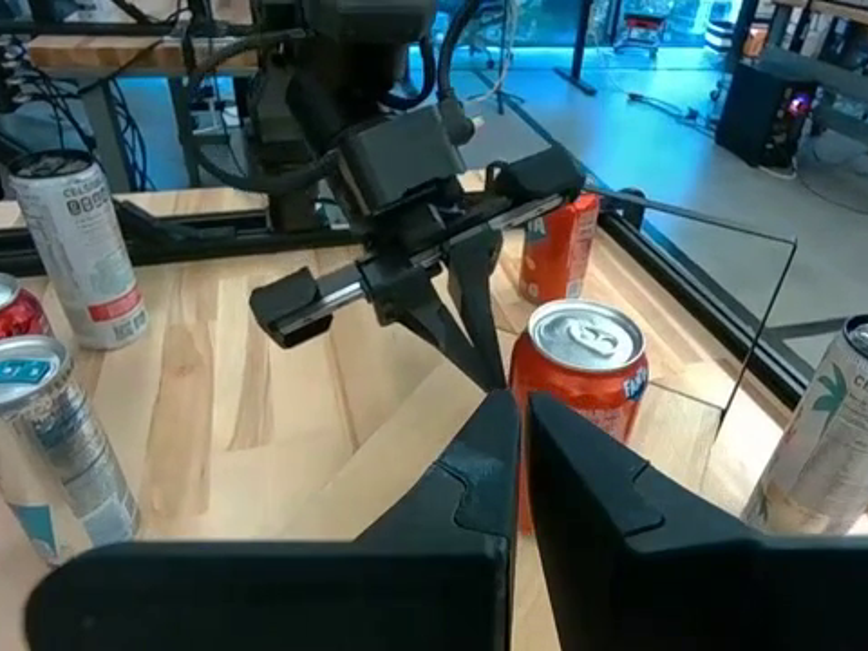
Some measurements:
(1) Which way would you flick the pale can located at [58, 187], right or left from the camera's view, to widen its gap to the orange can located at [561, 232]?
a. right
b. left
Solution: b.
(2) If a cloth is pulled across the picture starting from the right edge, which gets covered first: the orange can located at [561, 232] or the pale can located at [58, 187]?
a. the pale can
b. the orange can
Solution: b.
